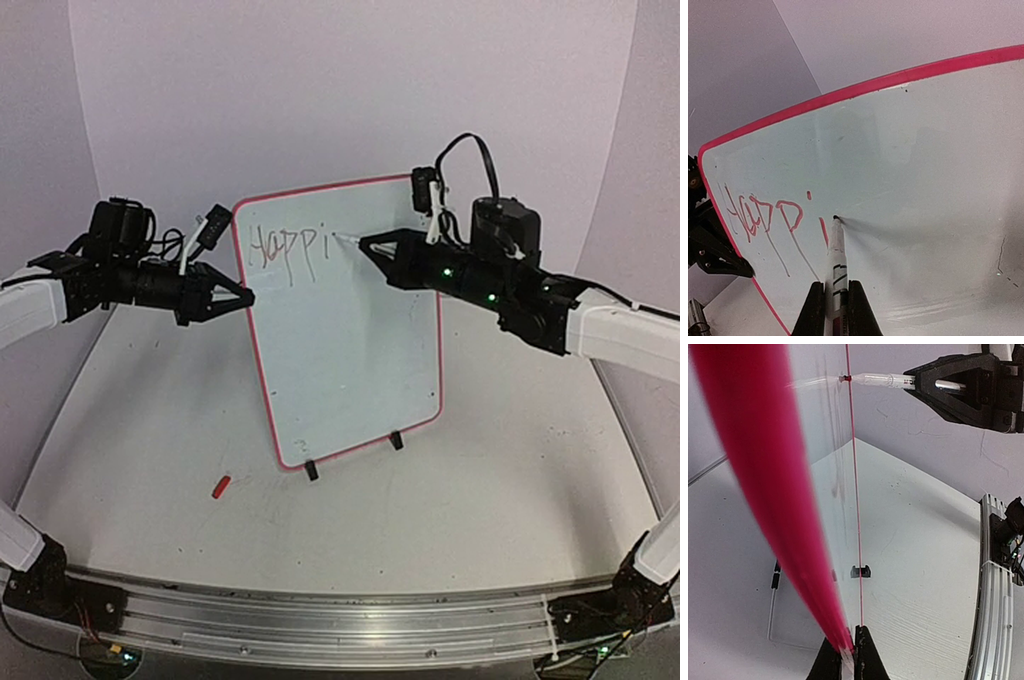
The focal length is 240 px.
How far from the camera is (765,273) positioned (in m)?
0.202

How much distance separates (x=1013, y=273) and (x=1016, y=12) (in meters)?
0.395

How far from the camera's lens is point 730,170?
168mm

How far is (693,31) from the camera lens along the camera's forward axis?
47.4 centimetres

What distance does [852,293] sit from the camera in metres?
0.080

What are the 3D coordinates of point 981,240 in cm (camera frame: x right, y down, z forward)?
(6.6, 3.8, 11.1)

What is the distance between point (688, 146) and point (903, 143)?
0.621 metres

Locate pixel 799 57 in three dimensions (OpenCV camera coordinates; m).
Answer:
(-0.179, -0.360, 0.715)

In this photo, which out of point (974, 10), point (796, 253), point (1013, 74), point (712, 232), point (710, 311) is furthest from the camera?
point (710, 311)

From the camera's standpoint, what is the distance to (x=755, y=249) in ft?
0.634

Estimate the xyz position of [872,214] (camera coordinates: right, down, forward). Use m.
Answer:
(0.010, 0.026, 0.131)

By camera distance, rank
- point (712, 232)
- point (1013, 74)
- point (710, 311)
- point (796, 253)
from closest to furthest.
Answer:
1. point (1013, 74)
2. point (796, 253)
3. point (712, 232)
4. point (710, 311)

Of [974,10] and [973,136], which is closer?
[973,136]

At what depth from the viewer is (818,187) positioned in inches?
5.51

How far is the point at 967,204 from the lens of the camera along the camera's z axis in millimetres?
109

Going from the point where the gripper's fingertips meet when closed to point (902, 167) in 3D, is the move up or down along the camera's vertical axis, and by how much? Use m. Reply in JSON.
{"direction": "up", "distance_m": 0.052}

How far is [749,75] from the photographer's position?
2.018 ft

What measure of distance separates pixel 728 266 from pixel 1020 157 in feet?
0.910

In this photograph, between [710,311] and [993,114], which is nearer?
[993,114]

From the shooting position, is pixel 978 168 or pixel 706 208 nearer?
pixel 978 168

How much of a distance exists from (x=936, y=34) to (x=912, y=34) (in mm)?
55

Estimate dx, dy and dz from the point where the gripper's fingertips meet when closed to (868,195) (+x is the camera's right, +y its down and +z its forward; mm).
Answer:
(12, -36, 35)

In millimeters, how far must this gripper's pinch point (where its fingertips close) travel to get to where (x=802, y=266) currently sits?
91

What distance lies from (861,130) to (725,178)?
12.5cm

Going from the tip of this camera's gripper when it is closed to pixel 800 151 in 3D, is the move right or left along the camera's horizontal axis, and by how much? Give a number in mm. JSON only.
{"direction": "left", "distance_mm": 26}

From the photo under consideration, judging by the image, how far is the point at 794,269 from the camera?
0.180m

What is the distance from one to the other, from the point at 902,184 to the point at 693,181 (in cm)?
19.4
